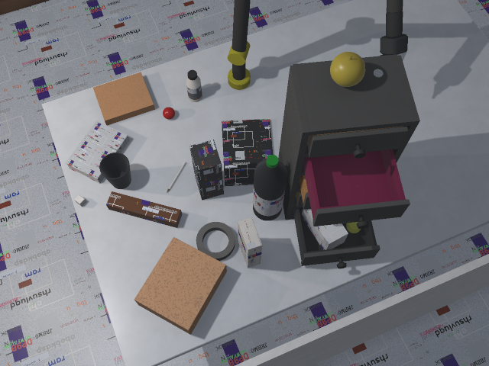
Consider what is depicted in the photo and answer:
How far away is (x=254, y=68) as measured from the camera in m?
1.864

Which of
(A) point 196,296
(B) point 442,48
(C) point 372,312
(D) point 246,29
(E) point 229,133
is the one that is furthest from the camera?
(B) point 442,48

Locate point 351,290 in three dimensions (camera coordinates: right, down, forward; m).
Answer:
(0.443, 0.443, 2.266)

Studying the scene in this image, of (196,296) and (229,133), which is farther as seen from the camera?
(229,133)

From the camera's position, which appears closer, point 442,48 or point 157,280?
point 157,280

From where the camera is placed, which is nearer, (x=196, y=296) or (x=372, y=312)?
(x=372, y=312)

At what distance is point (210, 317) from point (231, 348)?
2.343ft

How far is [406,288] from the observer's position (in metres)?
2.269

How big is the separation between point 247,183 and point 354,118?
1.845 feet

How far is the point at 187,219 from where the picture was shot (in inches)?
64.27

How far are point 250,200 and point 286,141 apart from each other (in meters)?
0.303

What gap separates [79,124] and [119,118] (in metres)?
0.132

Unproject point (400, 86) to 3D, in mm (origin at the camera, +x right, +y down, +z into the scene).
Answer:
(345, -213, 1214)

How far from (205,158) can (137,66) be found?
1413 mm

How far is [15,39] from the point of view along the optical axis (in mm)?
2805

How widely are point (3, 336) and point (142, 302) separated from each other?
1.041 metres

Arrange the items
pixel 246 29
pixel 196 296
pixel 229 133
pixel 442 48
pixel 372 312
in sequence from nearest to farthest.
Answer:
pixel 372 312
pixel 196 296
pixel 246 29
pixel 229 133
pixel 442 48

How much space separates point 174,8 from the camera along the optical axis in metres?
2.894

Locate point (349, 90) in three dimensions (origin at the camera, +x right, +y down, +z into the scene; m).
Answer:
(0.231, -0.204, 1.210)

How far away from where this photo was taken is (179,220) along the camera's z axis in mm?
1619

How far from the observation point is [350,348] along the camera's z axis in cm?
215.2

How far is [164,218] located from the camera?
1.593 metres

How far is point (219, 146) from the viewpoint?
1.737 metres
